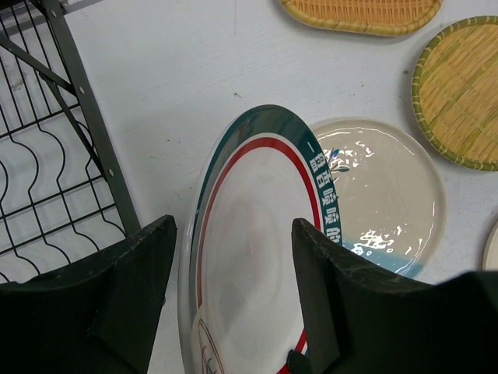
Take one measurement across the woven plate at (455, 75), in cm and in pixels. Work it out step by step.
True span ~ 15.8 cm
Edges: (454, 24), (454, 161)
Apparent span = 161 - 24 = 137 px
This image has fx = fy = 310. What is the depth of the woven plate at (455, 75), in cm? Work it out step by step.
Distance from the camera = focal length * true span / apparent span = 310 * 15.8 / 137 = 35.8 cm
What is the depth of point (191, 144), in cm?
36.3
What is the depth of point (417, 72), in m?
0.345
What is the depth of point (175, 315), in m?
0.358
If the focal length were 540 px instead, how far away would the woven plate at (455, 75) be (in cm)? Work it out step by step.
Distance from the camera = focal length * true span / apparent span = 540 * 15.8 / 137 = 62.3 cm
